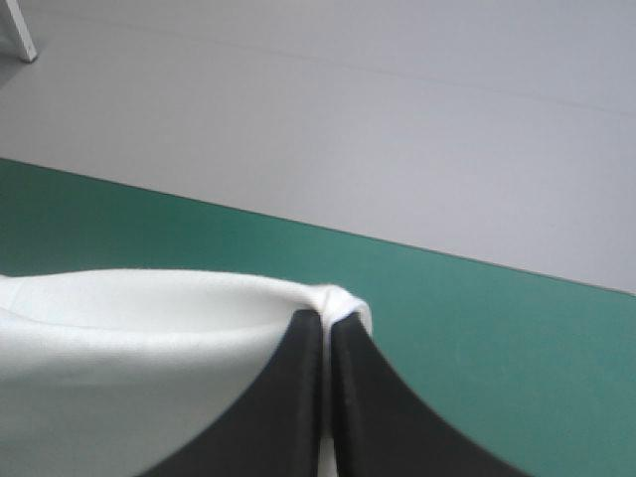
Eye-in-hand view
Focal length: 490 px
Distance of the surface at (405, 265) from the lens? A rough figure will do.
The surface at (405, 265) sits about 62 cm away.
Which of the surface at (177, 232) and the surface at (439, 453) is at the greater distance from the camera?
Looks like the surface at (177, 232).
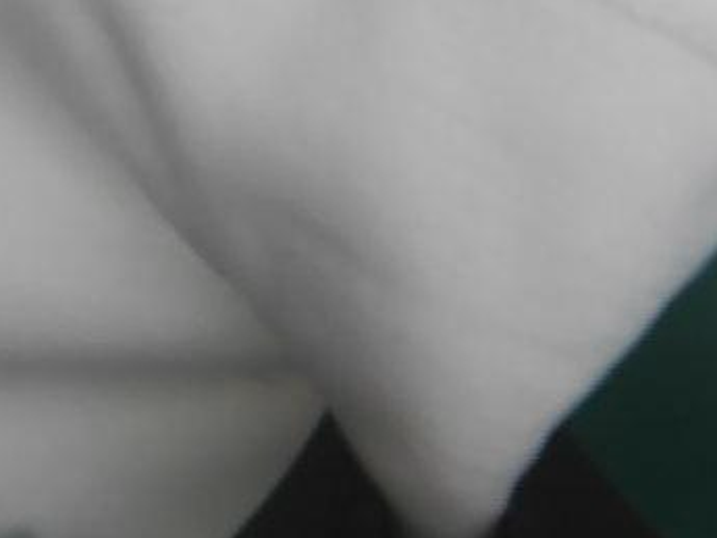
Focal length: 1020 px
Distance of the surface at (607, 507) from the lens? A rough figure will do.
The surface at (607, 507) sits about 9 cm away.
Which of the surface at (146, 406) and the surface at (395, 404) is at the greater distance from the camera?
Looks like the surface at (146, 406).
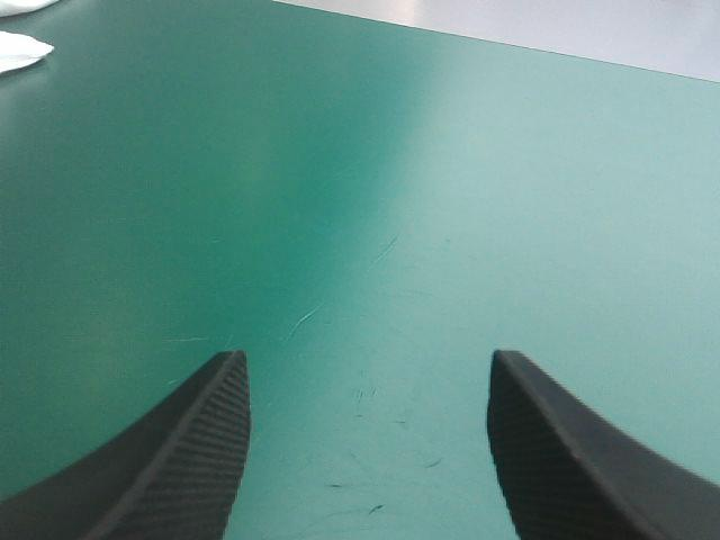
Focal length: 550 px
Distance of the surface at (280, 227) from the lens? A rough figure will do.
The surface at (280, 227) sits about 36 cm away.
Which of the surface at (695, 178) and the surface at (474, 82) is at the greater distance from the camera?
Looks like the surface at (474, 82).
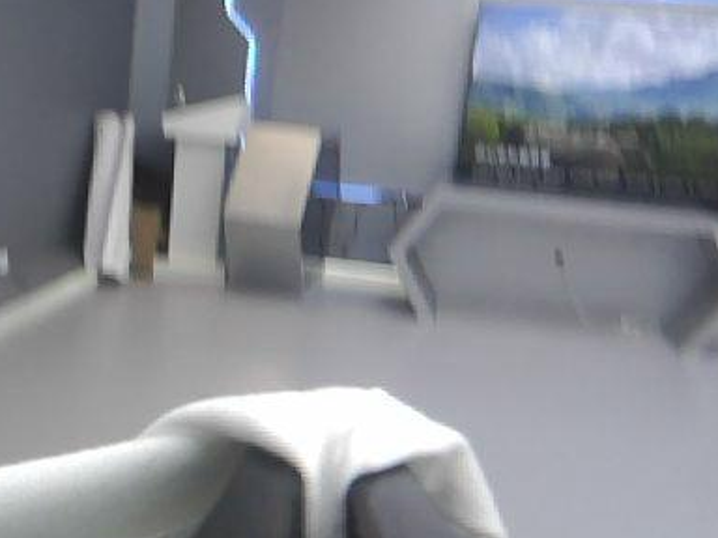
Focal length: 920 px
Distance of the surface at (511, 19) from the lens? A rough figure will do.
The surface at (511, 19) sits about 146 cm away.
